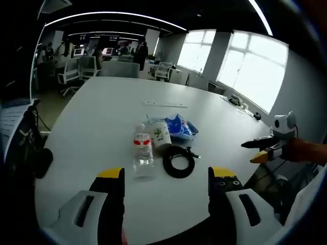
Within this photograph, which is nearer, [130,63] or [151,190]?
[151,190]

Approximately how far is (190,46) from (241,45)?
2244mm

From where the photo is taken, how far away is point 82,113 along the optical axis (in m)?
0.367

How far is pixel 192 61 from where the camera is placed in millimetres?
3569

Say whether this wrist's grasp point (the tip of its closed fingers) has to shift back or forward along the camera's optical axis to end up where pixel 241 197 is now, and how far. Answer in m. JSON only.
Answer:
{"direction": "back", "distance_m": 0.084}

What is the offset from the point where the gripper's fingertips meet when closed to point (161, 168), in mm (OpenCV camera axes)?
(-11, 82, 158)

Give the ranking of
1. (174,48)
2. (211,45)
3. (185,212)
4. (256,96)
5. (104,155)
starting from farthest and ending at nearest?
(174,48), (211,45), (256,96), (104,155), (185,212)

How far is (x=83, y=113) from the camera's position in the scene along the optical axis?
36.8cm

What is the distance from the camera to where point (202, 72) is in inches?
122.86

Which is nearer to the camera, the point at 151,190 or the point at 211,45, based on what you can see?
the point at 151,190

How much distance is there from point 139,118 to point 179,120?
16.9cm

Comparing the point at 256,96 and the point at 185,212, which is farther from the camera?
the point at 256,96

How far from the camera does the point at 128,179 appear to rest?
226 millimetres

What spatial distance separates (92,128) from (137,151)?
203 mm

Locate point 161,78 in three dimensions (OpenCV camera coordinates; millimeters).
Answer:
(-178, -1413, 3378)

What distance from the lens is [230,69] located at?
228.7cm

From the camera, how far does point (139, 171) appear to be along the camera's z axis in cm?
25.6

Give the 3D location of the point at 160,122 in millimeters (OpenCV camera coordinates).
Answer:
(-19, 2, 347)

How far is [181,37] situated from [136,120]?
17.322ft

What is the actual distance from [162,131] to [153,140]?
0.122ft

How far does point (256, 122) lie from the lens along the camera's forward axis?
1057 mm

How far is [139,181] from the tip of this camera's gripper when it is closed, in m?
0.158

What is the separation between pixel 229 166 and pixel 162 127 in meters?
0.304

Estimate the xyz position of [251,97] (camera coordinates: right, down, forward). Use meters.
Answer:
(1.976, -0.565, 1.886)

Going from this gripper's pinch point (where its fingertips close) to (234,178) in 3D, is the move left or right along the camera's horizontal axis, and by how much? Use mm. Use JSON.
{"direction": "right", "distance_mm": 55}

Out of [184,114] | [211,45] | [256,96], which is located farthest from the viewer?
[211,45]

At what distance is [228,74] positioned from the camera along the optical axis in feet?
7.771
